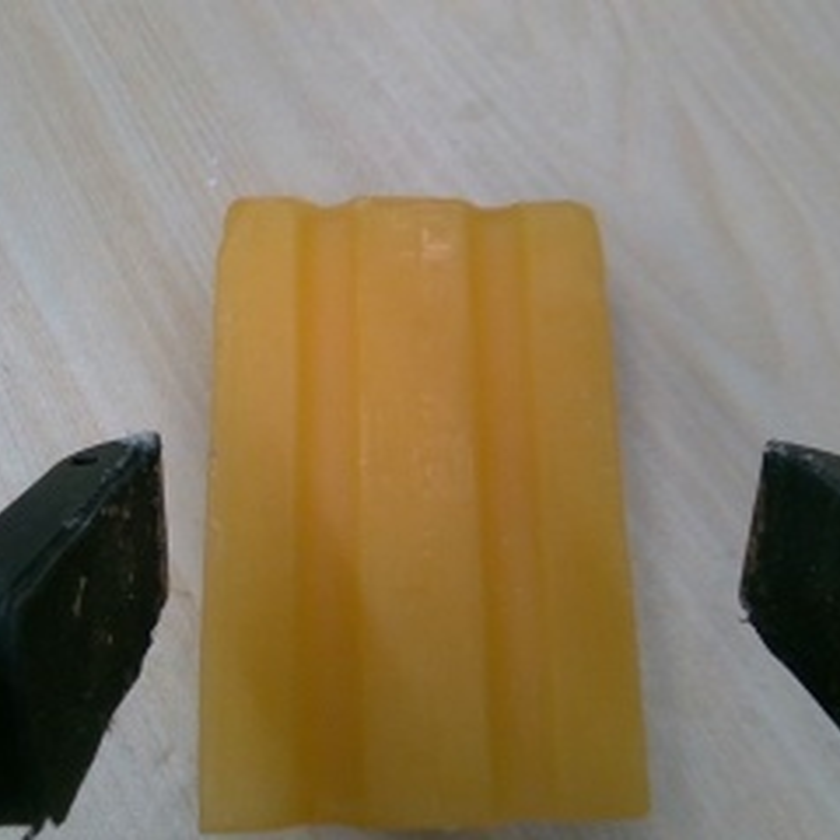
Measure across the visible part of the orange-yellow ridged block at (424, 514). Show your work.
Physical span ≈ 6.8 cm
Edge pixels: (211, 514), (621, 514)
Span in the image = 621 − 211 = 410 px
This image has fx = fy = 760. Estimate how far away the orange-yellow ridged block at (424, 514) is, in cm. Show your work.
Distance = focal length × physical span / span in the image = 760 × 6.8 / 410 = 12.6 cm
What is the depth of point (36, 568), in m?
0.07
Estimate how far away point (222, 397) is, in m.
0.13
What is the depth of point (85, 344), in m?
0.16
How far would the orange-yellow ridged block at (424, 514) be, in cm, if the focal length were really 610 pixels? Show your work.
Distance = focal length × physical span / span in the image = 610 × 6.8 / 410 = 10.1 cm
